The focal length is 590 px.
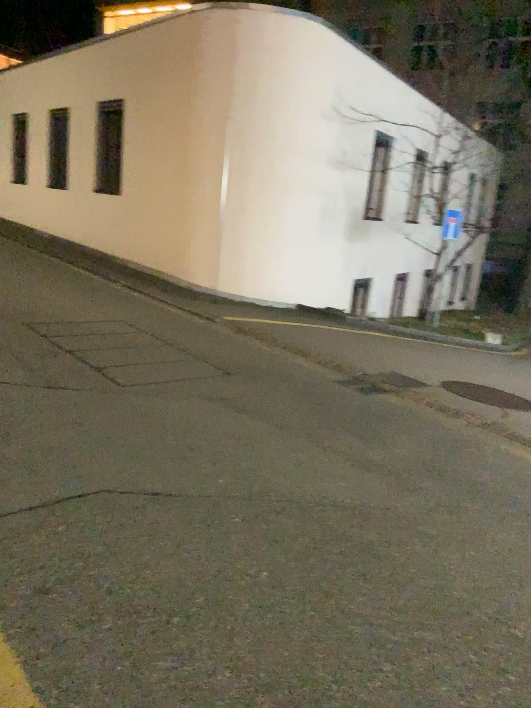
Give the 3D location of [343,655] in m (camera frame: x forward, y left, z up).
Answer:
(2.23, -0.30, -1.17)

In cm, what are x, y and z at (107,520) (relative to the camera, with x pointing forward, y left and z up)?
(289, 77, -86)

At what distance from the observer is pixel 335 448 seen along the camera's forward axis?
4215 mm

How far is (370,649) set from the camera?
2279mm

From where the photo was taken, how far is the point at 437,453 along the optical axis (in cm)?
438

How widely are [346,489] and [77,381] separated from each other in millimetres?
2385

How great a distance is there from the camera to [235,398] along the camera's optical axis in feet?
16.2

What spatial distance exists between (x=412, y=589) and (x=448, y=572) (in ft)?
0.93

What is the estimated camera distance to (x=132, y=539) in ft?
9.07

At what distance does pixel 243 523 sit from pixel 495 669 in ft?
4.31

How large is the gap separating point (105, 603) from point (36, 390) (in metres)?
2.48

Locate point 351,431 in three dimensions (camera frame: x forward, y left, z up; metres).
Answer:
(4.59, -0.68, -0.67)

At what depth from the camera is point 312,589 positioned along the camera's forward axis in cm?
260

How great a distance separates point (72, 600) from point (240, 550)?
815 millimetres

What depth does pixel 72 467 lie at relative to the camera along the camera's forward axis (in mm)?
3361

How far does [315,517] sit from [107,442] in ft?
4.67

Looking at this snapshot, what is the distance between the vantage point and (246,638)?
2.24 meters

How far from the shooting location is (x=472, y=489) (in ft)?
12.6
